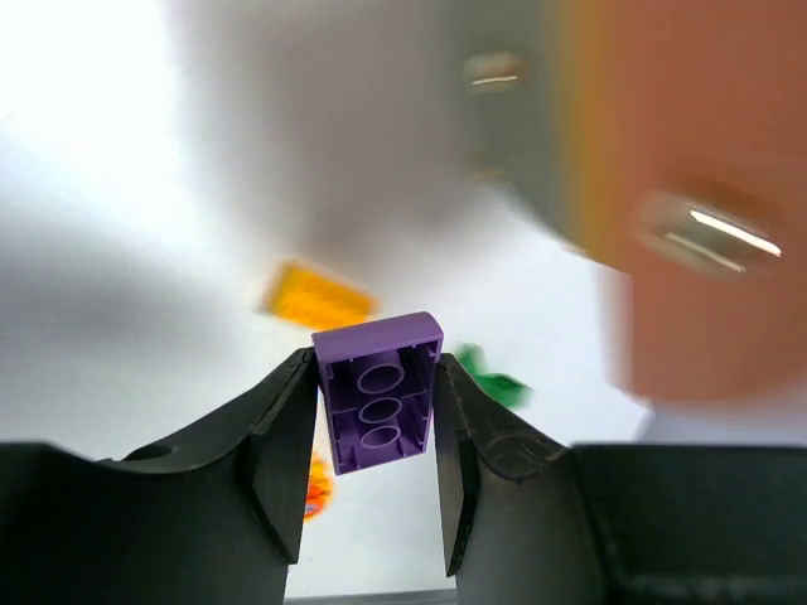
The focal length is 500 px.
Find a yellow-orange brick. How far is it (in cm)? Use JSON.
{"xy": [307, 299], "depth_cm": 29.0}
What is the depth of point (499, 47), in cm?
25.3
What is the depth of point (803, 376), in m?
0.146
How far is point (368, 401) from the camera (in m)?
0.146
